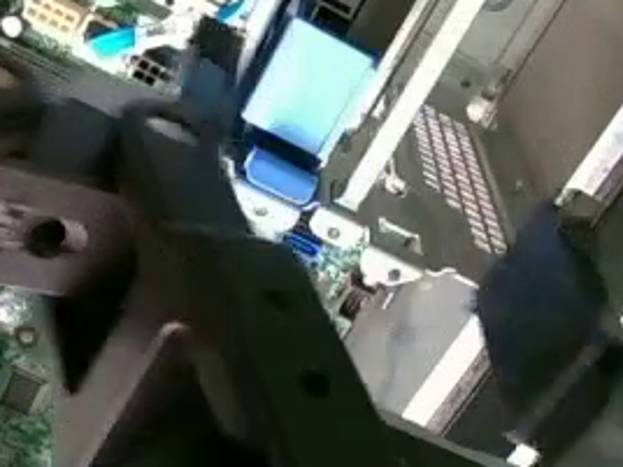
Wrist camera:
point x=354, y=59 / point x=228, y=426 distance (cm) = 13.6
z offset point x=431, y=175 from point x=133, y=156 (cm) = 17.7
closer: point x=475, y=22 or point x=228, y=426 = point x=228, y=426
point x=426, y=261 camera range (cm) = 22.7
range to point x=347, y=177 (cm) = 22.3
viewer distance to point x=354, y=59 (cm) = 20.2
